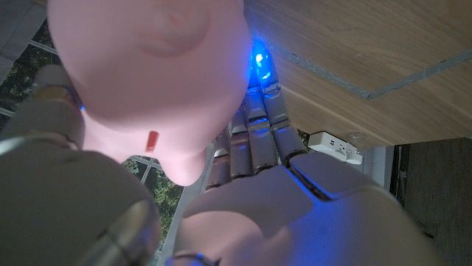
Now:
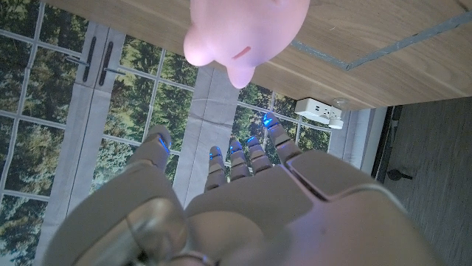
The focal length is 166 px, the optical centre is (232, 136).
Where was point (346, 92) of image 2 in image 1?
[364, 126]
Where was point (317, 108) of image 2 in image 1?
[332, 142]
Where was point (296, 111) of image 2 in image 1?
[310, 144]
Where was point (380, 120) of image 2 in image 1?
[388, 169]
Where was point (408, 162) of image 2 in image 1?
[426, 217]
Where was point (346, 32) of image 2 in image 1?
[372, 58]
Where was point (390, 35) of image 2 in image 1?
[417, 62]
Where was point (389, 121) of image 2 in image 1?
[397, 171]
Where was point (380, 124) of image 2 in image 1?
[389, 174]
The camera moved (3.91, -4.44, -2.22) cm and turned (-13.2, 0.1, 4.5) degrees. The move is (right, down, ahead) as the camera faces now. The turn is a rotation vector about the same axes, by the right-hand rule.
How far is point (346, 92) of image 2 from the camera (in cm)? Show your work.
Match in image 1: (364, 126)
Lens distortion: small
Without the rotation = (364, 126) rotated by (13.2, -0.1, -4.5) degrees = (367, 75)
Disparity in x = 367 − 346 = 21 px
Pixels from centre = 367 − 232 = 135 px
Depth = (focal length × move right − pixels from centre × move ahead) ÷ disparity = (166 × 3.91 − 135 × (-2.22)) ÷ 21 = (649.06 − (-299.7)) ÷ 21 = 948.76 ÷ 21 = 45.2 cm
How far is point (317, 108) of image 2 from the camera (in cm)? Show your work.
Match in image 1: (332, 142)
Lens distortion: small
Without the rotation = (332, 142) rotated by (13.2, -0.1, -4.5) degrees = (333, 95)
Disparity in x = 333 − 317 = 16 px
Pixels from centre = 333 − 232 = 101 px
Depth = (focal length × move right − pixels from centre × move ahead) ÷ disparity = (166 × 3.91 − 101 × (-2.22)) ÷ 16 = (649.06 − (-224.22)) ÷ 16 = 873.28 ÷ 16 = 54.6 cm
